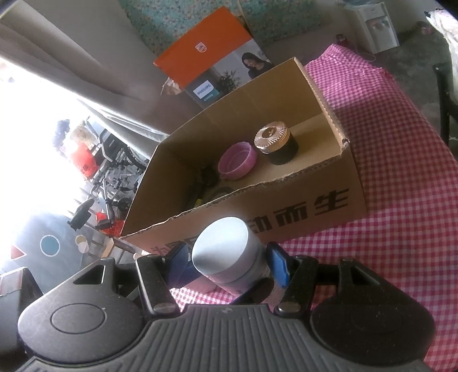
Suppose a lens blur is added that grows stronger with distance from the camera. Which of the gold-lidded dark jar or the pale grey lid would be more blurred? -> the gold-lidded dark jar
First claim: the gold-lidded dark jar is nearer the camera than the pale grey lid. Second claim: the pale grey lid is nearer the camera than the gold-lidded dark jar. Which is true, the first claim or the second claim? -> the second claim
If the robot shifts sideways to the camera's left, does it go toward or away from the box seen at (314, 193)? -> away from
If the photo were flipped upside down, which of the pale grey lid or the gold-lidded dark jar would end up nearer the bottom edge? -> the gold-lidded dark jar
